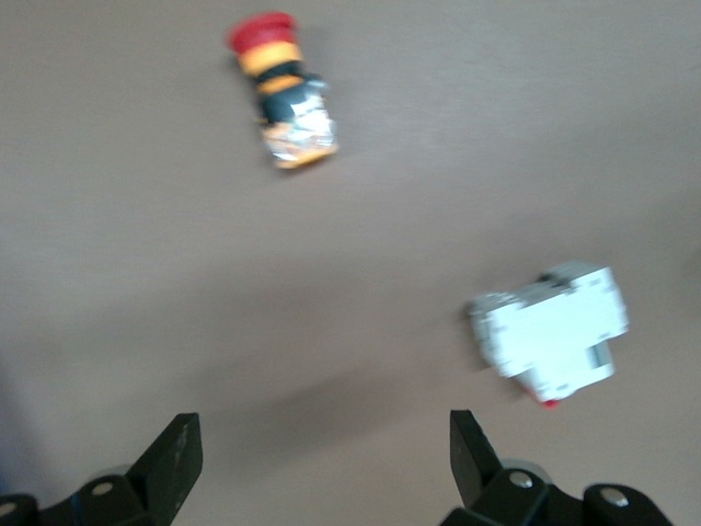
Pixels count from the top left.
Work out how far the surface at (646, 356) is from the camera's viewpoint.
About 29.2 centimeters.
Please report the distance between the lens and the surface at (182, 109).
About 25.2 centimeters.
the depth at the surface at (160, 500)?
About 11.7 centimeters.
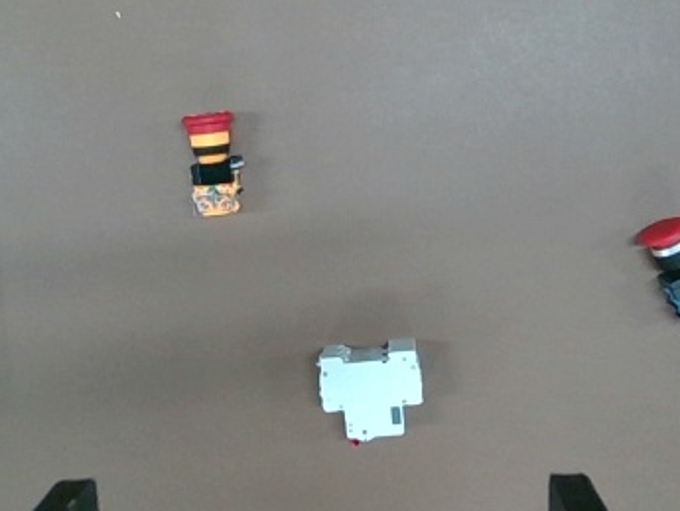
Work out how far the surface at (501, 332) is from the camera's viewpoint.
About 60.7 centimeters.
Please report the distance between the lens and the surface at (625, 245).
About 58.6 centimeters.
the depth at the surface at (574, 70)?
About 56.6 centimeters.
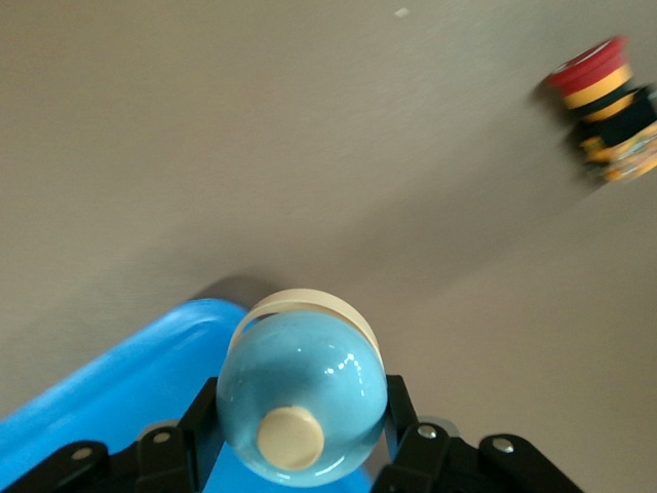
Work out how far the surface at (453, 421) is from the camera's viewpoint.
About 28.3 centimeters.
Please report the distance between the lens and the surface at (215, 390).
About 14.1 centimeters.
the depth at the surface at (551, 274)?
About 26.8 centimeters.
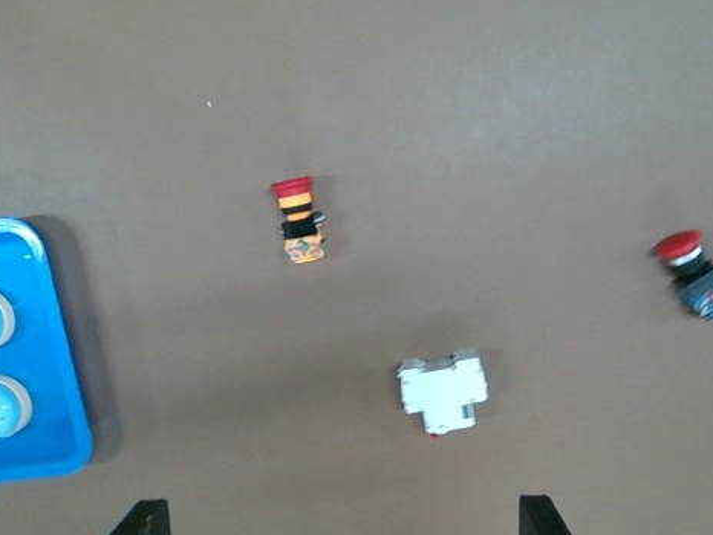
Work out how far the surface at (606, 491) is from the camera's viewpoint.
About 57.9 centimeters.
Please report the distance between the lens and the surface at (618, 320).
About 55.4 centimeters.
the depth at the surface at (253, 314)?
About 59.1 centimeters.
